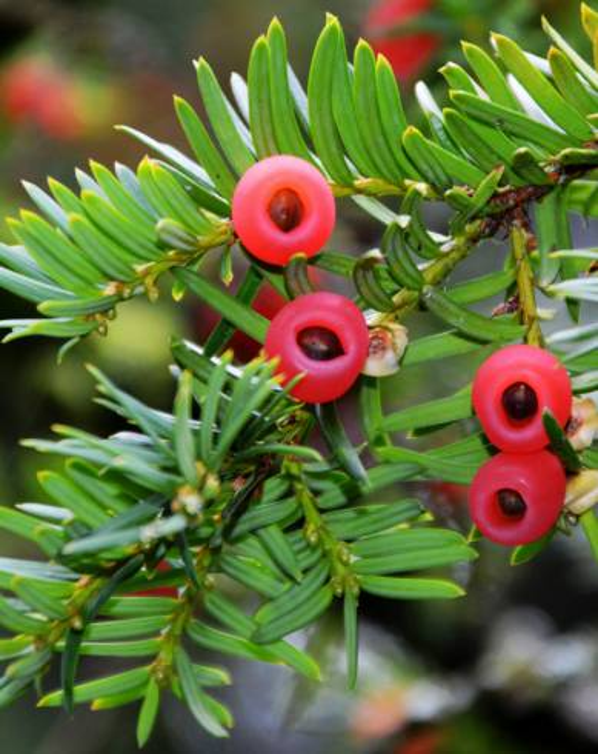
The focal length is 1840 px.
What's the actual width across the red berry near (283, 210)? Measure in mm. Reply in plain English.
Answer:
A gripper closing on the red berry near (283, 210) needs an opening of about 10 mm.
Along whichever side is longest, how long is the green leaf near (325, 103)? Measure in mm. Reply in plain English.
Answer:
From one end to the other, the green leaf near (325, 103) is roughly 16 mm.
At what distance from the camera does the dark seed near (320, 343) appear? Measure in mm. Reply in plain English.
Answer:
The image puts the dark seed near (320, 343) at a depth of 171 mm.
